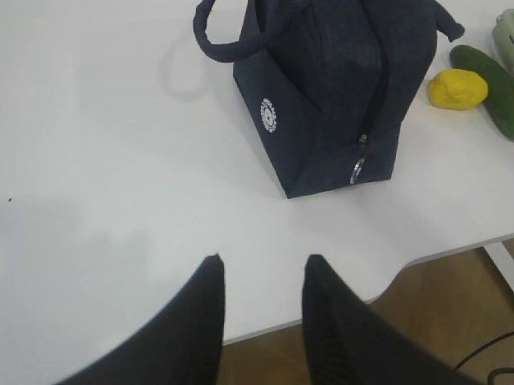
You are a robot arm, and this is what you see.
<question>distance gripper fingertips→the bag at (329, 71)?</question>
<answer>9.3 inches</answer>
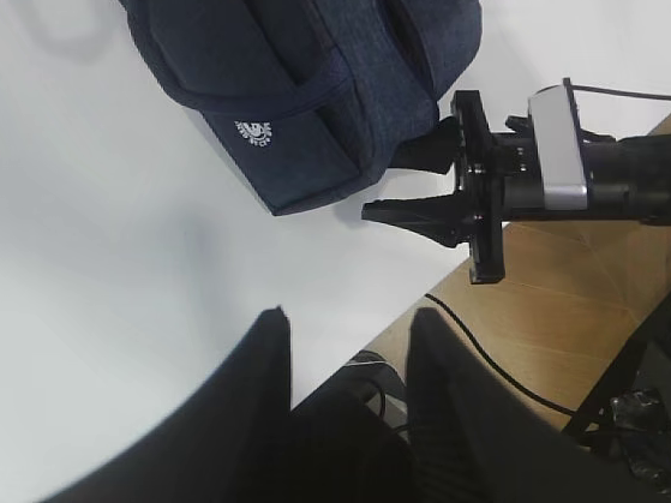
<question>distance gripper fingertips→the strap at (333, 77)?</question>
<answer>7.4 inches</answer>
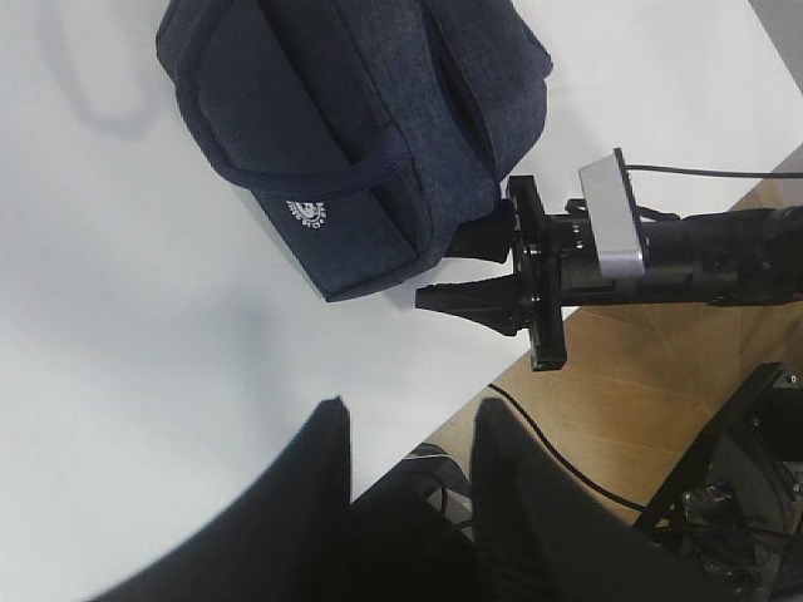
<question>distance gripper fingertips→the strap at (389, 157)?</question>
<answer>7.4 inches</answer>
